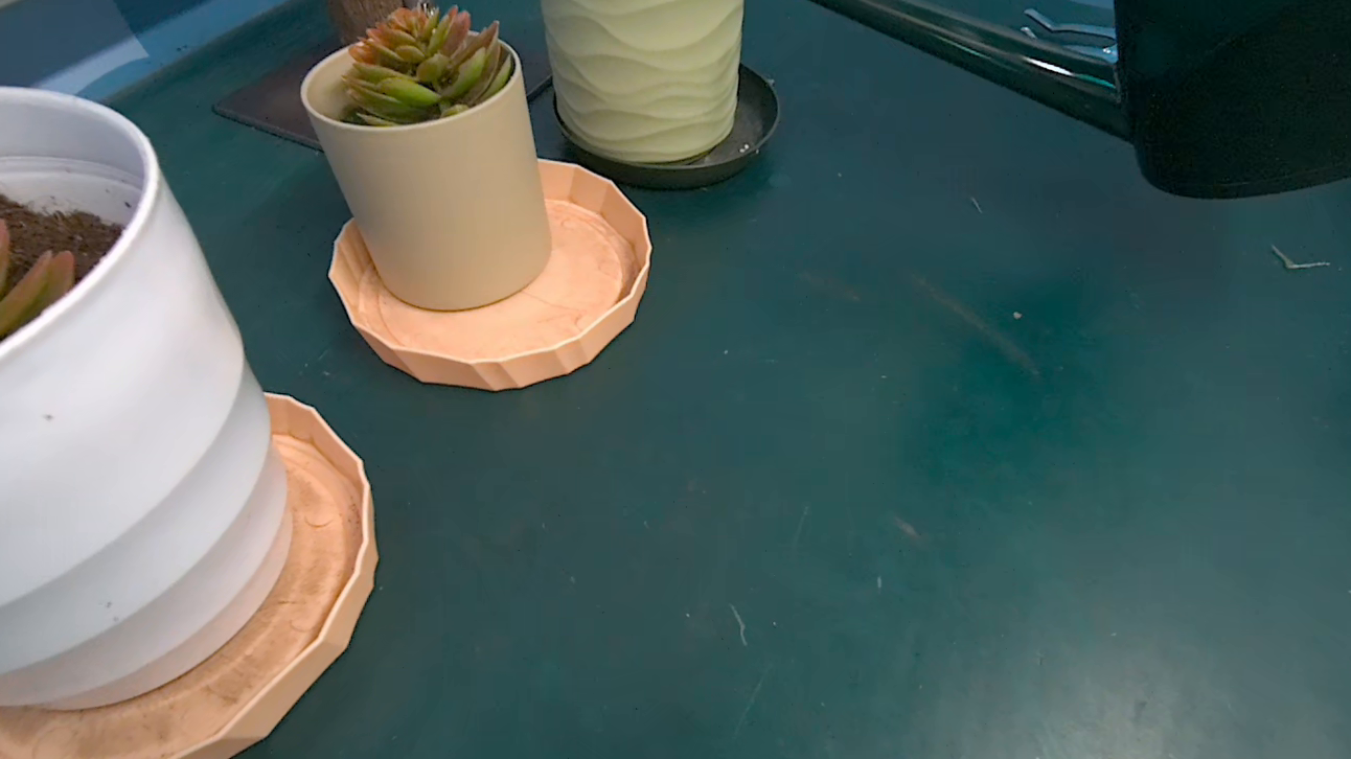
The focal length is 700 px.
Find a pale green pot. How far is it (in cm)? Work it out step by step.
Pixel: (643, 39)
Opposite edges: (545, 31), (742, 25)
Size in the image = √((742 - 545)² + (31 - 25)²) = 197 px
Physical size ≈ 9.9 cm
Depth = focal length · physical size / size in the image = 700 · 9.9 / 197 = 35.2 cm
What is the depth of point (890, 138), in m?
0.432
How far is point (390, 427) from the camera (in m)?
0.285
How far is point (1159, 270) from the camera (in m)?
0.369
